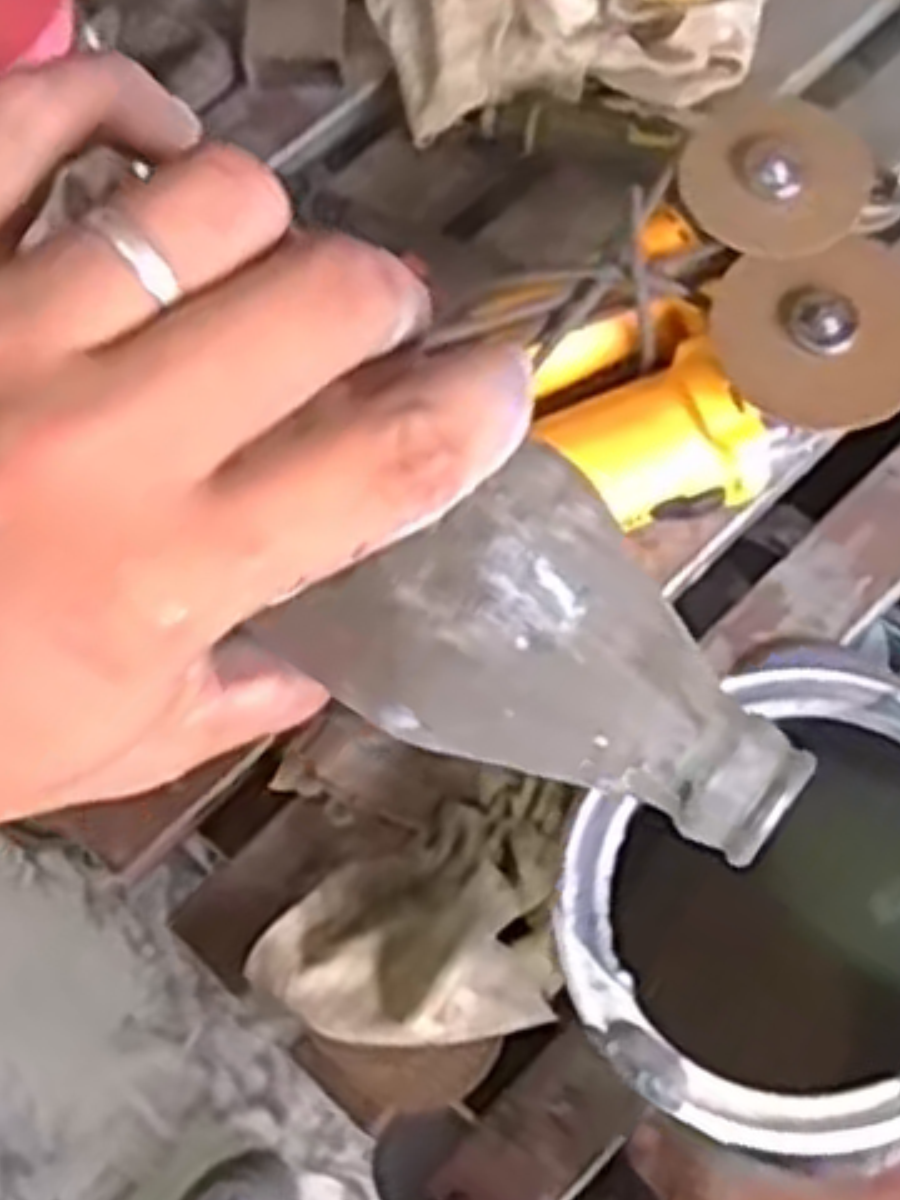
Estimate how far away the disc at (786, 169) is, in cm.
72.4
